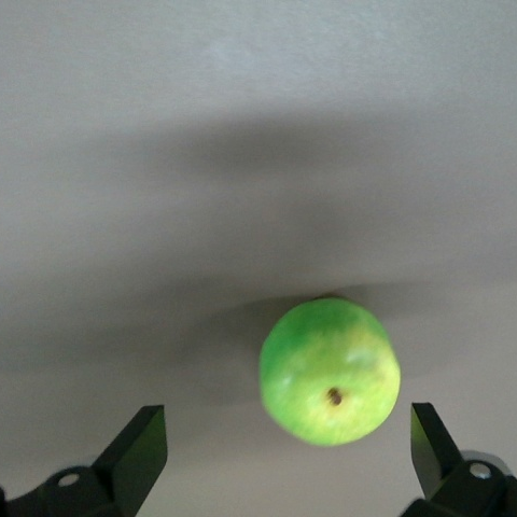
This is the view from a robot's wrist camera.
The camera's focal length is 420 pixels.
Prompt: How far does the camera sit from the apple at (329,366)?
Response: 22.2 cm

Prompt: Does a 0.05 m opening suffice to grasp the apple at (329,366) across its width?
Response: No

